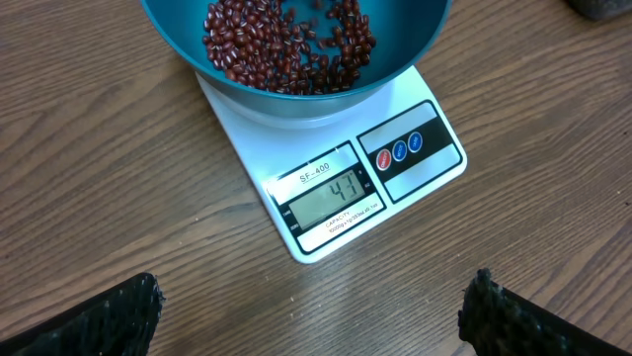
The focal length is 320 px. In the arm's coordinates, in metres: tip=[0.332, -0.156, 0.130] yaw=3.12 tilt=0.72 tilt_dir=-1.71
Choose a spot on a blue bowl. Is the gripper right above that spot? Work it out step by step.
Blue bowl: at (407, 21)
Where the gripper would land: (295, 276)
Error right in the picture ≈ 0.064 m
Error up in the picture ≈ 0.158 m
Picture right, in the arm's axes = (cos(yaw), sin(yaw)) = (cos(3.12), sin(3.12)) = (-1.000, 0.022)
Picture up, in the arm's axes = (-sin(yaw), cos(yaw)) = (-0.022, -1.000)
Move = error right * picture right + error up * picture up = 0.064 * (-1.000, 0.022) + 0.158 * (-0.022, -1.000) = (-0.067, -0.157) m
New position = tip + move = (0.332, -0.156) + (-0.067, -0.157) = (0.265, -0.313) m
Distance to move = sqrt((-0.067)^2 + (-0.157)^2) = 0.171 m
Lined up (within 0.02 m)? 0.171 >= 0.02, so no
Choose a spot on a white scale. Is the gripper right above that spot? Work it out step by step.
White scale: at (341, 172)
Where the gripper would land: (295, 276)
Error right in the picture ≈ 0.029 m
Error up in the picture ≈ 0.072 m
Picture right, in the arm's axes = (cos(yaw), sin(yaw)) = (cos(3.12), sin(3.12)) = (-1.000, 0.022)
Picture up, in the arm's axes = (-sin(yaw), cos(yaw)) = (-0.022, -1.000)
Move = error right * picture right + error up * picture up = 0.029 * (-1.000, 0.022) + 0.072 * (-0.022, -1.000) = (-0.031, -0.071) m
New position = tip + move = (0.332, -0.156) + (-0.031, -0.071) = (0.301, -0.227) m
Distance to move = sqrt((-0.031)^2 + (-0.071)^2) = 0.077 m
Lined up (within 0.02 m)? 0.077 >= 0.02, so no
